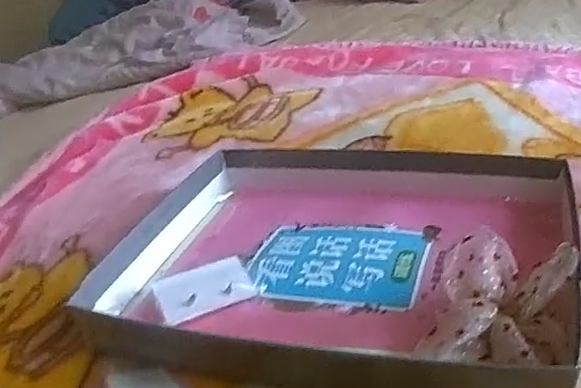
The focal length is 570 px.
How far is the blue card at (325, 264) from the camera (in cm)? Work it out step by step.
Actual span ≈ 12.7 cm
Endpoints: (247, 260), (424, 271)
Apparent span = √((424 − 247)² + (271 − 260)²) = 177 px
Depth = focal length × actual span ÷ apparent span = 570 × 12.7 ÷ 177 = 40.9 cm
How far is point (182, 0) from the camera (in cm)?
105.6
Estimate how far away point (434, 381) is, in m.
0.270
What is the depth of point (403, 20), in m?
1.040
